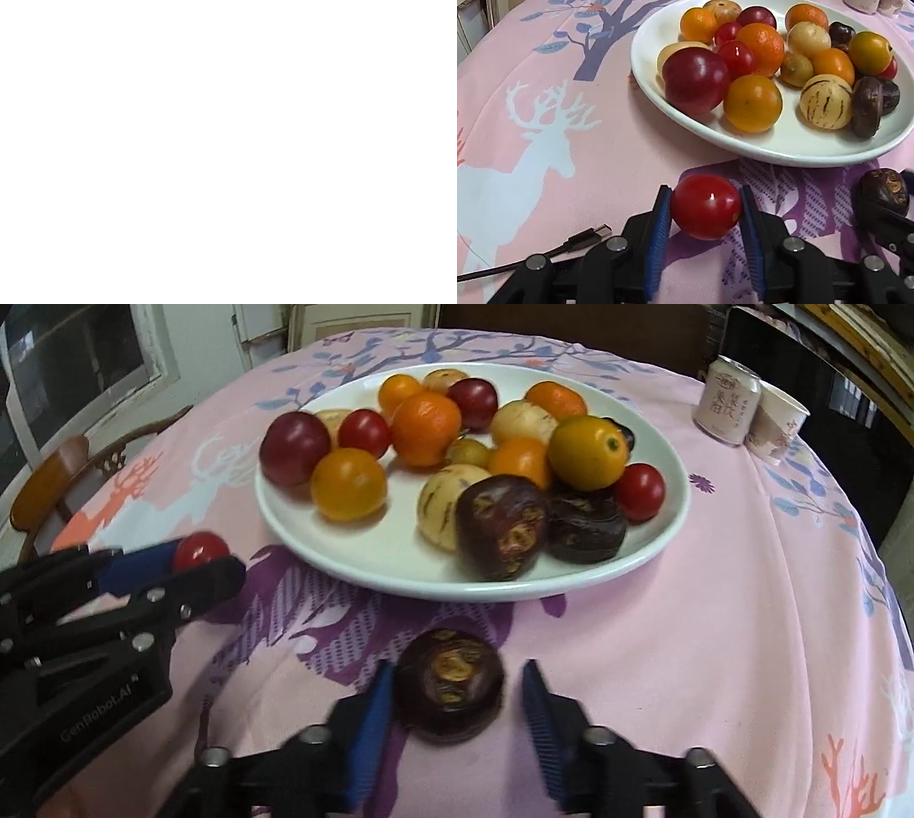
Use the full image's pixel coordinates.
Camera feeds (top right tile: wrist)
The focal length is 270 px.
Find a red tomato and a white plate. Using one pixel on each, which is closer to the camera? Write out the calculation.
Red tomato: pixel (707, 206), depth ≈ 10.5 cm
White plate: pixel (901, 129), depth ≈ 15.1 cm
Compare the depths: 10.5 < 15.1
Closer: red tomato
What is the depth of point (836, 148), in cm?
17.0
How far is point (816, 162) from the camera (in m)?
0.129
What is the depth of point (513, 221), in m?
0.134
